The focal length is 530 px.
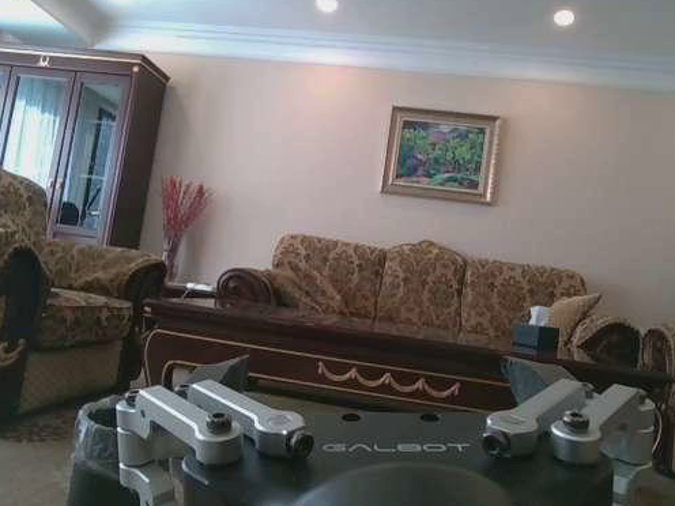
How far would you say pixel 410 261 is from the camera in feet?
11.73

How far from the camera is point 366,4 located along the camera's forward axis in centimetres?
358.4

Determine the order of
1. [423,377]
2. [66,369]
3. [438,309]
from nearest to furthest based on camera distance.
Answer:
[423,377] < [66,369] < [438,309]

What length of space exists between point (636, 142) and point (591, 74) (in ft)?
1.93

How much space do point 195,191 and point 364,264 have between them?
146.9cm

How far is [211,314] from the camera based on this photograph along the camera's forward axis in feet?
5.93

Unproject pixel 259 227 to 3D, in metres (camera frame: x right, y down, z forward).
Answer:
(-0.590, -0.190, 4.047)

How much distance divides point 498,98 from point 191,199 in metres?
2.42

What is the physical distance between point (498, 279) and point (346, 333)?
1986mm

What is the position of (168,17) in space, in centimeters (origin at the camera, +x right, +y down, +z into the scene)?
(-133.7, -186.5, 418.6)

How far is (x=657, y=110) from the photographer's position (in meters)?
3.67

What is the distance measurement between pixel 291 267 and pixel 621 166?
2426 mm

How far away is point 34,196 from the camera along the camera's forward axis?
8.718ft

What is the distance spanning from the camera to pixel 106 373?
2.42 meters

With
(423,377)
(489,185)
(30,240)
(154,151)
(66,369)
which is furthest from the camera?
(154,151)

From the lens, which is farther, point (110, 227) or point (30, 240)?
point (110, 227)

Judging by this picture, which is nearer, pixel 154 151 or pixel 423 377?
pixel 423 377

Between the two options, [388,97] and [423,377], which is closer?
[423,377]

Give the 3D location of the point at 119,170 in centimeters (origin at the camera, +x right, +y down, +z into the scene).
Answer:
(-155.3, -58.7, 381.1)

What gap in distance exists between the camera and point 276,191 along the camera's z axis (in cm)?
405.3

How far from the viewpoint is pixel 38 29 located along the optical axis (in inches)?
166.09

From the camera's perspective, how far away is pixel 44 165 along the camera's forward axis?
3.94m

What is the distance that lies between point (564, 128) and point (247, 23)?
2.52m
